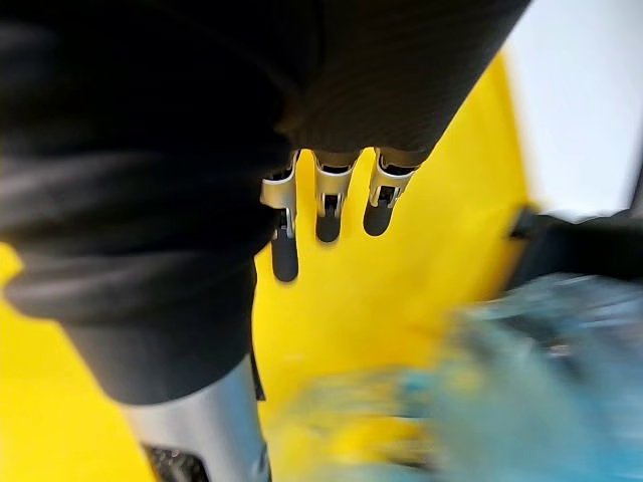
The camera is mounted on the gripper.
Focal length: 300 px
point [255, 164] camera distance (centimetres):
5
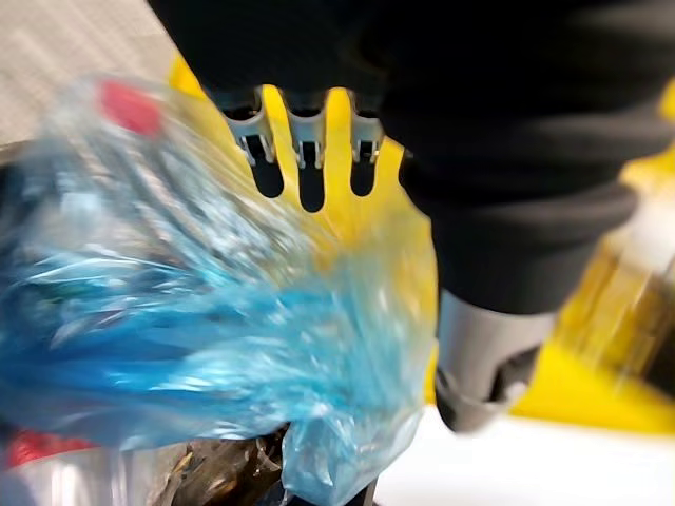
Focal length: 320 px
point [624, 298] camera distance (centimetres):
25
